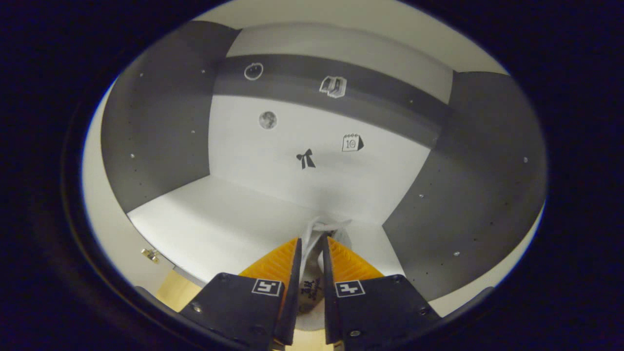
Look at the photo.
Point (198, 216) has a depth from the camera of 22 cm.
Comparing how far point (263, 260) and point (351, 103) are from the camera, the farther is point (351, 103).
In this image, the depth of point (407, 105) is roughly 22 cm.
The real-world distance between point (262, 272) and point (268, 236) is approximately 17 cm.
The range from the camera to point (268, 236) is 24 cm.
